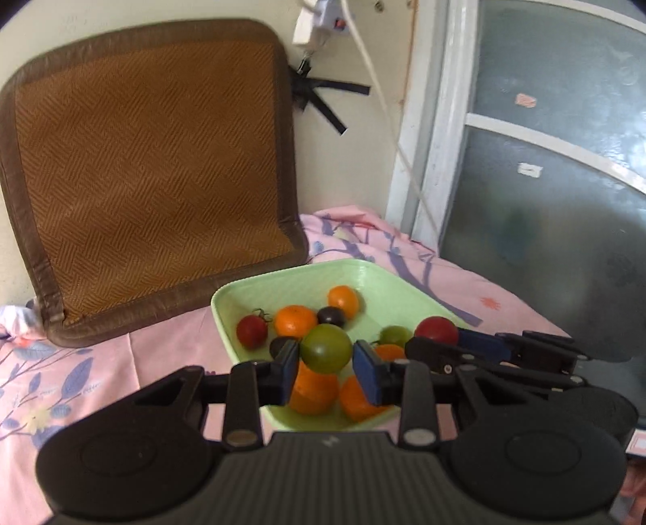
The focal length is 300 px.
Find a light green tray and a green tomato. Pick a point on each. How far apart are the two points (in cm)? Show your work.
Light green tray: pixel (391, 301), depth ~ 29.0 cm
Green tomato: pixel (326, 349), depth ~ 14.1 cm
Difference across the image ~ 6.2 cm
Depth difference = 29.0 - 14.1 = 14.9 cm
Straight-line distance = sqrt(difference across the image**2 + depth difference**2) = sqrt(6.2**2 + 14.9**2) = 16.1 cm
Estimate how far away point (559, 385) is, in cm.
10.6
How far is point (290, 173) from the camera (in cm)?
40.3
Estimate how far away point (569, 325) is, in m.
0.400
